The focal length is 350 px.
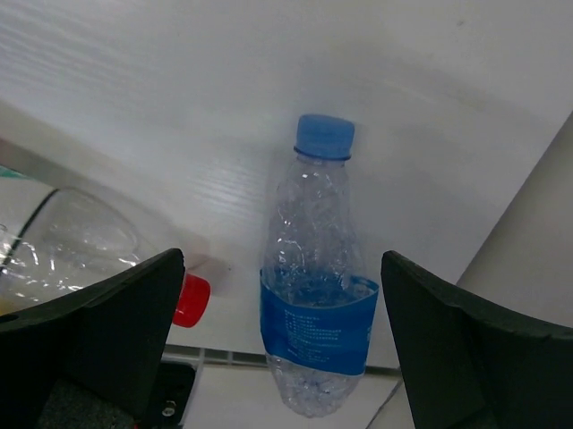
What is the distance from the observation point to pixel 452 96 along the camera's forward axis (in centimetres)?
22.0

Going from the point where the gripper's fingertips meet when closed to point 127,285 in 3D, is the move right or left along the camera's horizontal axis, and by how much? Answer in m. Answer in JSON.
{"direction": "left", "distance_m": 0.043}

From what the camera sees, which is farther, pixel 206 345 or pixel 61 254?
pixel 206 345

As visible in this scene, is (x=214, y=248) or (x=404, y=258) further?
(x=214, y=248)

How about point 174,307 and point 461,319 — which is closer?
point 461,319

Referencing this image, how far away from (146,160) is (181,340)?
0.15m

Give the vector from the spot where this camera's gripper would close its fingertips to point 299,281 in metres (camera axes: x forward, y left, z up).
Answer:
(0.071, -0.009, -0.025)

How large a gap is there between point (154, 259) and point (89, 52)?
122mm

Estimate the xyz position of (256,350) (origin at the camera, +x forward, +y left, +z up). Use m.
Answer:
(0.300, 0.033, -0.119)

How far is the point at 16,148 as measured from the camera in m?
0.19

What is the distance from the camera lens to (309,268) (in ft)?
0.72

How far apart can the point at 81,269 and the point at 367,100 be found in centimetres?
18.6

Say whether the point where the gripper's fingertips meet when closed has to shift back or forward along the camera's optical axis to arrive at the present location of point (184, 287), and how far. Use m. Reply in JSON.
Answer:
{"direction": "forward", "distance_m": 0.060}

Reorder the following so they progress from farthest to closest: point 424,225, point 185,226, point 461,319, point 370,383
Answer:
point 370,383 → point 424,225 → point 185,226 → point 461,319

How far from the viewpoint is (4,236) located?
15.6cm

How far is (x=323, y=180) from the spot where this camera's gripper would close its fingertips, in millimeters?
79

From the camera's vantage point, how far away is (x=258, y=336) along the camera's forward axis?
29.1cm

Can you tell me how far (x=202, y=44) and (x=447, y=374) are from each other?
182 millimetres

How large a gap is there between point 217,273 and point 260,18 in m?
0.17

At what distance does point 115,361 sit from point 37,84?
0.16 metres

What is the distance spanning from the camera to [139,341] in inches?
4.26

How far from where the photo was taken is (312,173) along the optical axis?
21.1 centimetres

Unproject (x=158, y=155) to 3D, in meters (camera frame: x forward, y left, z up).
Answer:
(0.207, 0.081, 0.034)

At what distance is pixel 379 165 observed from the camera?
235 millimetres

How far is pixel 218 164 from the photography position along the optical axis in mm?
216

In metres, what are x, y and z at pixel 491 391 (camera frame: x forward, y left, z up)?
(0.065, -0.037, -0.033)

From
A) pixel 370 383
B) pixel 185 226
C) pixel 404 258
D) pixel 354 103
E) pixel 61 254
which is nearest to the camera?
pixel 404 258
